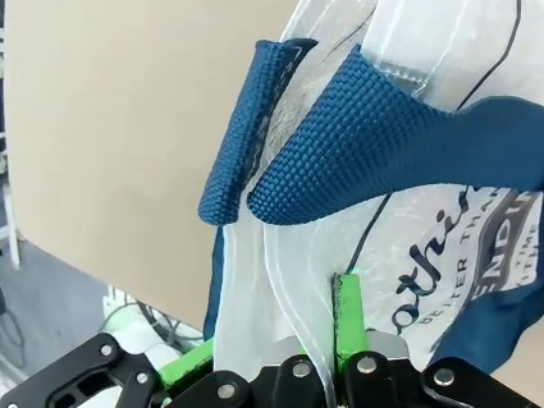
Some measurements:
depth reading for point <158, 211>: 447 millimeters
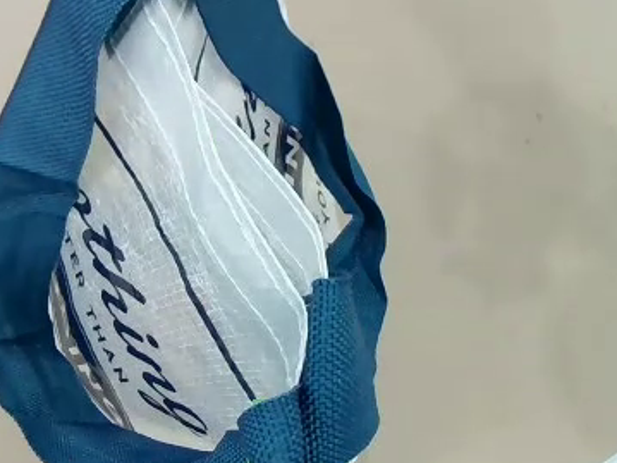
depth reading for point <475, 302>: 432 millimeters
